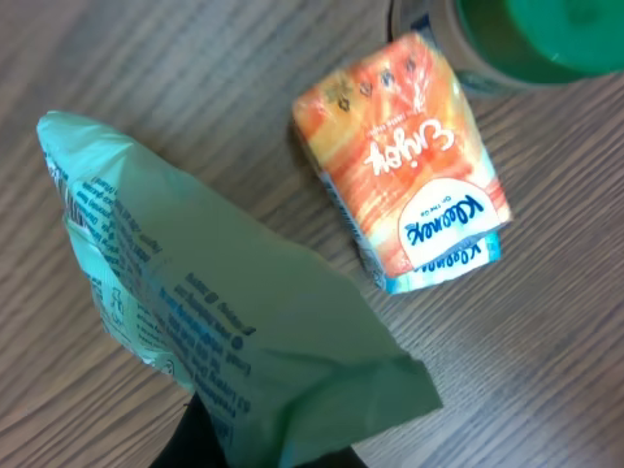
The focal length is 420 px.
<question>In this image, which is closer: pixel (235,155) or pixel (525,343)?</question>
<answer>Pixel (235,155).</answer>
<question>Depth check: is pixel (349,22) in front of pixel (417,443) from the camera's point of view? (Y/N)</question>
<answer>Y</answer>
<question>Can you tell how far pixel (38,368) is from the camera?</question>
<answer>Maybe 19.8 centimeters.</answer>
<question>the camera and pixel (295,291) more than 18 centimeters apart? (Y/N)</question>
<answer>N</answer>
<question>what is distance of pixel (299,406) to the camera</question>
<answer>Estimated at 6.3 centimeters.</answer>
